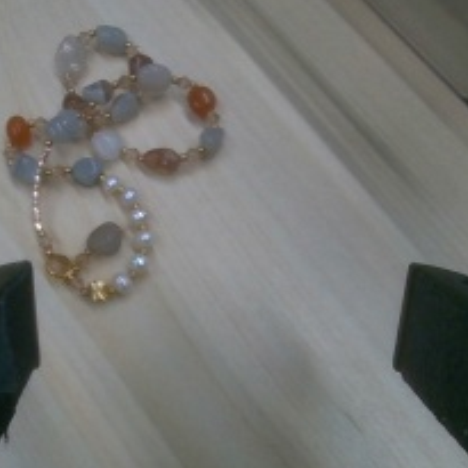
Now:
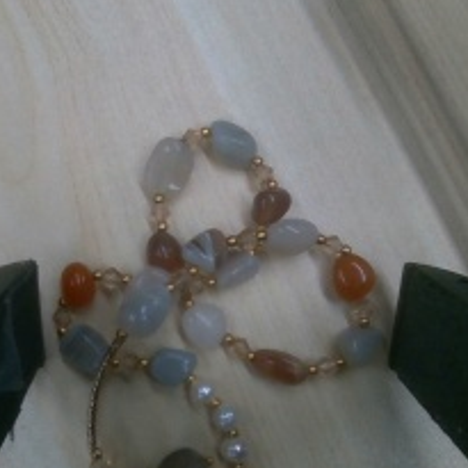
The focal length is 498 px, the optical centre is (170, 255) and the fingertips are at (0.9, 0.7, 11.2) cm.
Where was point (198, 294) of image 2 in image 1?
[100, 126]
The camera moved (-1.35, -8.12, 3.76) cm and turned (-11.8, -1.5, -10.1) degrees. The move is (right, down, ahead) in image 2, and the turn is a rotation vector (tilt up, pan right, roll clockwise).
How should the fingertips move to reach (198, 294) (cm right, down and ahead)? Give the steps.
Same point in image 1: (100, 126)
Lens distortion: small
With the camera's turn undone = (100, 126) rotated by (11.8, 1.5, 10.1) degrees = (143, -1)
Disparity in y = -1 − 294 = -295 px
Pixels from centre = -1 − 255 = -256 px
Depth = (focal length × move down − pixels from centre × move ahead) / disparity = (498 × (-8.12) − (-256) × 3.76) / (-295) = (-4043.76 − (-962.56)) / (-295) = -3081.2 / (-295) = 10.4 cm
Right of the camera = (x − centre x) × depth / focal length = (198 − 170) × 10.4 / 498 = 0.6 cm
Down from the camera = (y − centre y) × depth / focal length = (294 − 255) × 10.4 / 498 = 0.8 cm
From the fingertips = (right, down, depth) − fingertips = (0.6, 0.8, 10.4) − (0.9, 0.7, 11.2) = (-0.3, 0.1, -0.8) cm
Between the fingers? yes
